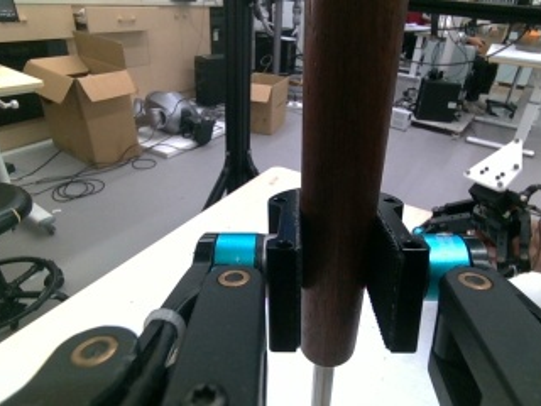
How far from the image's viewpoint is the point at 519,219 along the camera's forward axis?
391 mm

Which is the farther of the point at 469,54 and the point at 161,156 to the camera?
the point at 469,54

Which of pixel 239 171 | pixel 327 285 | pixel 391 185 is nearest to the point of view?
pixel 327 285

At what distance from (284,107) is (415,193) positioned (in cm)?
136.4

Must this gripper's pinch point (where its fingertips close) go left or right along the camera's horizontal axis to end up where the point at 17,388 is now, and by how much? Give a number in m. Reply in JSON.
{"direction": "left", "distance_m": 0.264}

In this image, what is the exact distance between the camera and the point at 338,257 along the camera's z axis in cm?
9.2

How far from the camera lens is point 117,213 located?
5.977 ft

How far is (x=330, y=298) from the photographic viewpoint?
0.322 ft

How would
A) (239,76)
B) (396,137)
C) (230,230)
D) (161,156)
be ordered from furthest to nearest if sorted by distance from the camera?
(396,137) > (161,156) > (239,76) > (230,230)

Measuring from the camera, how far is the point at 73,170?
218.5 cm

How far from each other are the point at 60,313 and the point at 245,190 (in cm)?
39.9

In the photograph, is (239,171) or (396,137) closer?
(239,171)

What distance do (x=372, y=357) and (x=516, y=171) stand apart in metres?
0.263

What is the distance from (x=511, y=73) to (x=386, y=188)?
333.5cm

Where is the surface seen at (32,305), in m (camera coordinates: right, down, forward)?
(-0.701, 0.303, 1.131)

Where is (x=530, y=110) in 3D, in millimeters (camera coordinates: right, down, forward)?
(1999, -710, 2672)

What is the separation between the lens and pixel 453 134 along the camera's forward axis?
3055mm

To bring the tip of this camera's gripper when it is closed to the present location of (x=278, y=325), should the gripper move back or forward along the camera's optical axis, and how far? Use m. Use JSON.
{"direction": "back", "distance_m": 0.029}

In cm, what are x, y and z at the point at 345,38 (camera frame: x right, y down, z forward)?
(1.4, -3.1, 6.8)

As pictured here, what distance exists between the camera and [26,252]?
154.2 centimetres

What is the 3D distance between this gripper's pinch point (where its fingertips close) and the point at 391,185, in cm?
221.5

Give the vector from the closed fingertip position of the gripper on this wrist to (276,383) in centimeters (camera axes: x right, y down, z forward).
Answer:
(-1.1, 18.3, 27.5)

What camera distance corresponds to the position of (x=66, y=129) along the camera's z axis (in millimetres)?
2244

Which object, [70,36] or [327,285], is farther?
[70,36]

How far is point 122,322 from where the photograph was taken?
0.449 m

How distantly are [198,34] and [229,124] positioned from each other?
7.191ft

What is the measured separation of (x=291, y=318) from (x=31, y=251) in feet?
5.807
